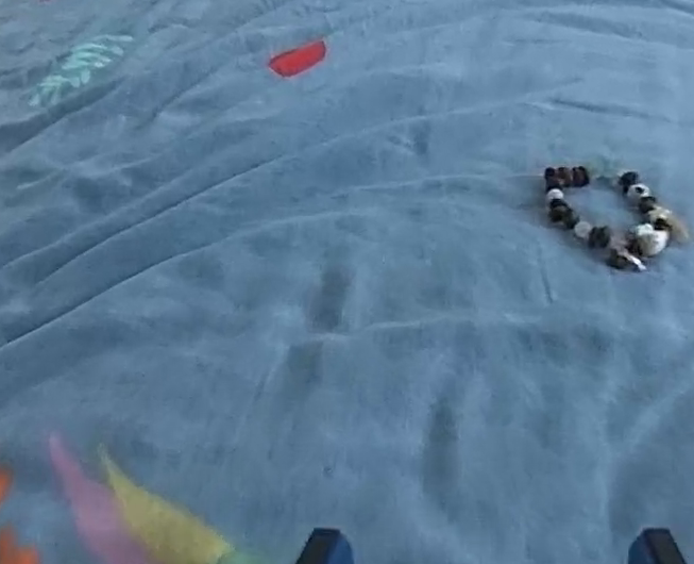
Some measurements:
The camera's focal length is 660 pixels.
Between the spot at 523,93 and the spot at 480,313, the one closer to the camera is the spot at 480,313.
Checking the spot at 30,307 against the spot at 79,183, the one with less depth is the spot at 30,307.
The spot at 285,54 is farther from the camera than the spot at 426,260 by 14 cm.
